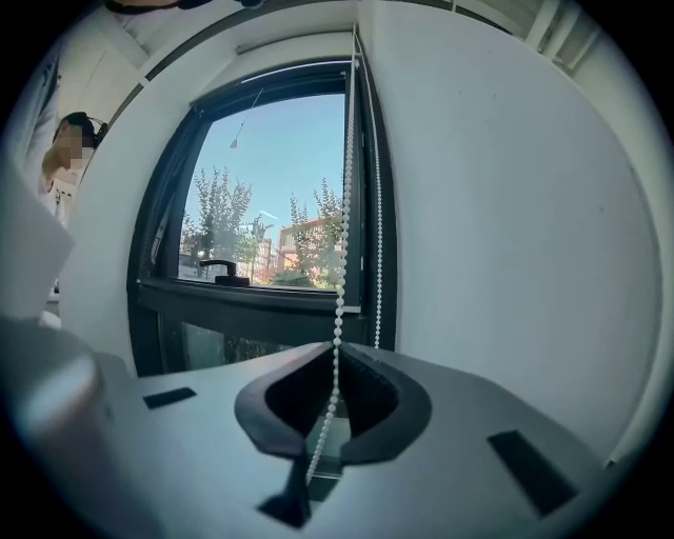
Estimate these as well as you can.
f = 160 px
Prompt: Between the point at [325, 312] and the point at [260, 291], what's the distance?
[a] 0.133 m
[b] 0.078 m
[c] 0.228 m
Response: [a] 0.133 m

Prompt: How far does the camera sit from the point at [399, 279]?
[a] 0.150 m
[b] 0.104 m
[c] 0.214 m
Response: [c] 0.214 m

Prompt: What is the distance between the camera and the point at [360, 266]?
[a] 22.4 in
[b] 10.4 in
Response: [b] 10.4 in

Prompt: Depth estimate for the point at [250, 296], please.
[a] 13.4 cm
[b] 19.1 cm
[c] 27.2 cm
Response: [c] 27.2 cm

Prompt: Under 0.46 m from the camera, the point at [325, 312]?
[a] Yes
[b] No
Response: [a] Yes

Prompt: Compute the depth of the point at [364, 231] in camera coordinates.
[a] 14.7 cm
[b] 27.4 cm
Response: [b] 27.4 cm

